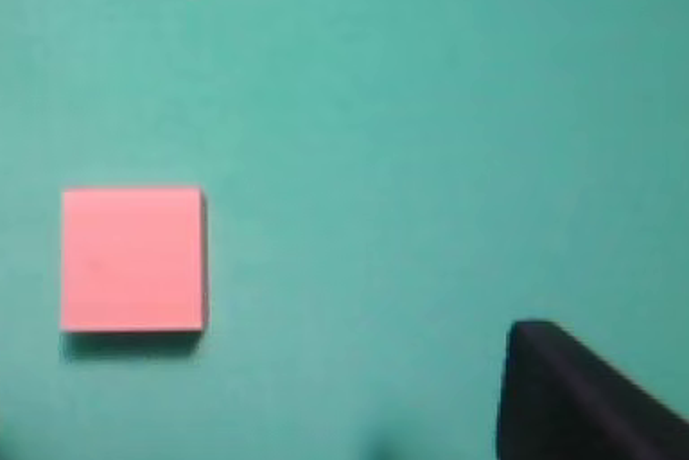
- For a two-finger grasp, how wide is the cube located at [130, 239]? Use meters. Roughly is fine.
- Looks like 0.03 m.
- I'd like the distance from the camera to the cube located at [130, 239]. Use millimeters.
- Maybe 193 mm.
